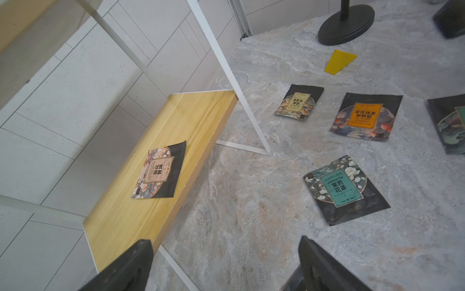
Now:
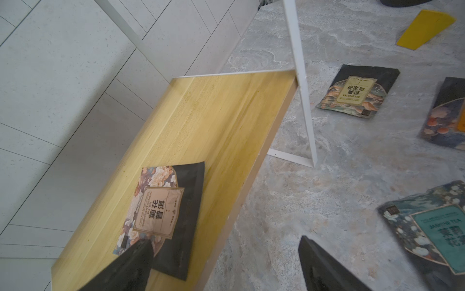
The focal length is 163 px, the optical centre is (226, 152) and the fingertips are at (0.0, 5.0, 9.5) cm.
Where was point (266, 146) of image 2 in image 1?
[218, 129]
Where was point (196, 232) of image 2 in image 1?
[179, 175]
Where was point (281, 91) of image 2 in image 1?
[228, 101]
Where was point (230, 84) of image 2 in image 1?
[204, 98]
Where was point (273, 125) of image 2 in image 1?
[222, 119]
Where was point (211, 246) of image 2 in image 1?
[187, 179]
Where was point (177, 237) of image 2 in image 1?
[169, 180]
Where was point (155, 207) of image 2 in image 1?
[157, 168]
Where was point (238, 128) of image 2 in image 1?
[205, 122]
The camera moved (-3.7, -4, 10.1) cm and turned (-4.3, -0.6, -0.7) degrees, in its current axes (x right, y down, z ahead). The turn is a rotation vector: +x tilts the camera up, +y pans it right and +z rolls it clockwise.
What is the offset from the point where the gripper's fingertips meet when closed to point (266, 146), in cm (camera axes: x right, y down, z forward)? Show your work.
Same point in image 1: (218, 129)
Lens distortion: small
Corrected for the turn = (218, 129) rotated by (4.3, 0.6, 0.7) degrees = (220, 116)
Shift in x = 220 − 266 = -46 px
Pixels from centre = 220 − 226 = -6 px
Depth = (focal length × move right − pixels from centre × move ahead) ÷ shift = (163 × (-3.7) − (-6) × 10.1) ÷ (-46) = (-603.1 − (-60.6)) ÷ (-46) = -542.5 ÷ (-46) = 11.8 cm
Right of the camera = (x − centre x) × depth ÷ focal length = (266 − 226) × 11.8 ÷ 163 = 2.9 cm
Down from the camera = (y − centre y) × depth ÷ focal length = (146 − 152) × 11.8 ÷ 163 = -0.4 cm
From the fingertips = (right, down, depth) − fingertips = (2.9, -0.4, 11.8) − (0.0, 5.0, 9.5) = (2.9, -5.4, 2.3) cm
Between the fingers? no
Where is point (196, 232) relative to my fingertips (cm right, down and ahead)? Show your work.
Same point in image 1: (179, 175)
Lens distortion: small
Corrected for the turn = (179, 175) rotated by (4.3, 0.6, 0.7) degrees = (181, 162)
Shift in y = 162 − 232 = -70 px
Pixels from centre = 162 − 152 = 10 px
Depth = (focal length × move down − pixels from centre × move ahead) ÷ shift = (163 × (-4) − 10 × 10.1) ÷ (-70) = (-652 − 101) ÷ (-70) = -753 ÷ (-70) = 10.8 cm
Right of the camera ≈ -1.9 cm
Down from the camera ≈ 4.9 cm
From the fingertips = (right, down, depth) − fingertips = (-1.9, 4.9, 10.8) − (0.0, 5.0, 9.5) = (-1.9, -0.1, 1.3) cm
Between the fingers? maybe
